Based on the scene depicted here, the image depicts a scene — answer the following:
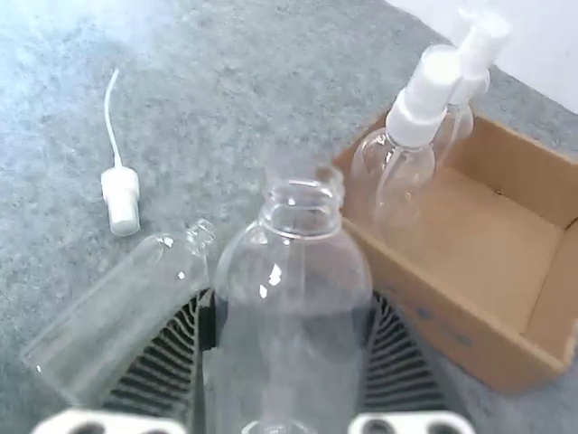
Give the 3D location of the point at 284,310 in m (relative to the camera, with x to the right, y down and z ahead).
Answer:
(-0.004, 0.027, 0.119)

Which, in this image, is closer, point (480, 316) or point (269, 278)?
point (269, 278)

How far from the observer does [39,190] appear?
10.76 inches

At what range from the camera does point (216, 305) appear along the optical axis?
0.126 metres

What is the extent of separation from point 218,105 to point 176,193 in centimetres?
9.7

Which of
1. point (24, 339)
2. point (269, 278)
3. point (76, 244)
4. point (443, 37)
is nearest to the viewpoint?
point (269, 278)

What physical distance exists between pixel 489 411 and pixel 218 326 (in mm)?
182

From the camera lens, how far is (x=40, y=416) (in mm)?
201

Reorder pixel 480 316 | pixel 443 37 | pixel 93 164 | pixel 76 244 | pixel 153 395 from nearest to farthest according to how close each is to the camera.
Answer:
pixel 153 395, pixel 480 316, pixel 76 244, pixel 93 164, pixel 443 37

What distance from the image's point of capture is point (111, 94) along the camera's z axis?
0.334 meters

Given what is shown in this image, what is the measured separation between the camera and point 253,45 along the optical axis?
0.400 meters

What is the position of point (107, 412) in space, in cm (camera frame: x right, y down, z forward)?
(-3.5, 3.6, 7.5)

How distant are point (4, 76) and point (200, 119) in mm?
167

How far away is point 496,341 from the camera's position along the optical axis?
20.0 cm

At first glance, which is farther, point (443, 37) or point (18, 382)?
point (443, 37)

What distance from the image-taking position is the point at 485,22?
18.9 cm

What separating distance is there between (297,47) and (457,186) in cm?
21.2

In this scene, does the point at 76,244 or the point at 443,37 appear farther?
the point at 443,37

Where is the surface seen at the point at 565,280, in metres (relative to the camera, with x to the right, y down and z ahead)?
(0.165, 0.039, 0.251)

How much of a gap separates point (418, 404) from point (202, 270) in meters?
0.191

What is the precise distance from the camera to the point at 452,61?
155 millimetres

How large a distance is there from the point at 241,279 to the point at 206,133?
223 millimetres

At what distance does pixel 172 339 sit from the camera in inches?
3.98
